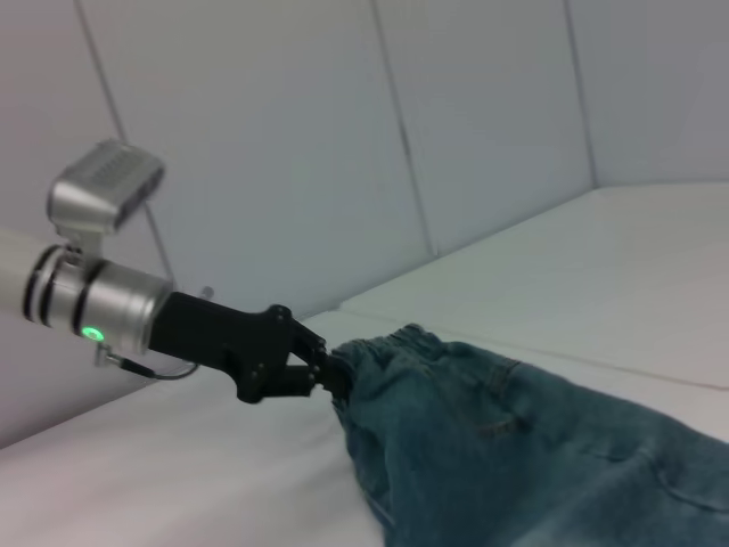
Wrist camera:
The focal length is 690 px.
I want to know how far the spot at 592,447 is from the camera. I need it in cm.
43.4 centimetres
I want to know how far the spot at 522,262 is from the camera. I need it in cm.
90.7 centimetres
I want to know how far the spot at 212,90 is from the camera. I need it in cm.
81.0 centimetres
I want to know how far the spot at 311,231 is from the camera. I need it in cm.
90.6 centimetres
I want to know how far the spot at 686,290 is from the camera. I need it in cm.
67.1 centimetres
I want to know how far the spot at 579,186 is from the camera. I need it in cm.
115.8 centimetres
